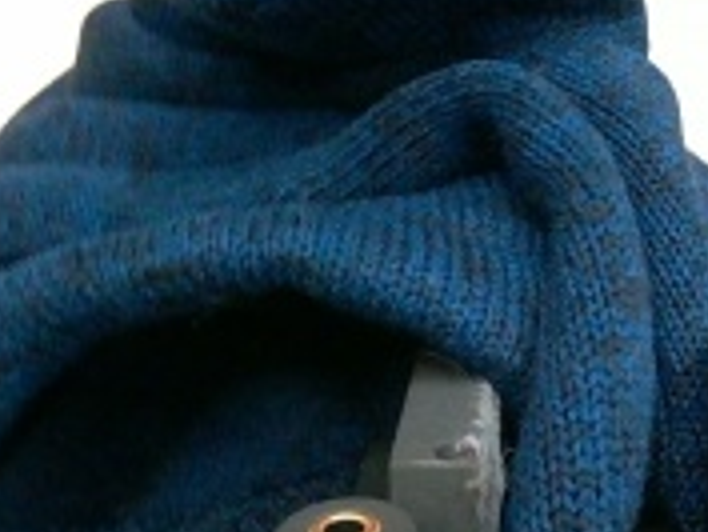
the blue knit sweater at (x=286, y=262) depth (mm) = 91
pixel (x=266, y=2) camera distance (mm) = 102
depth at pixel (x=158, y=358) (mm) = 103
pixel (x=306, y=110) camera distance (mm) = 122
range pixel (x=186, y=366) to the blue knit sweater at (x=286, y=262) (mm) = 23
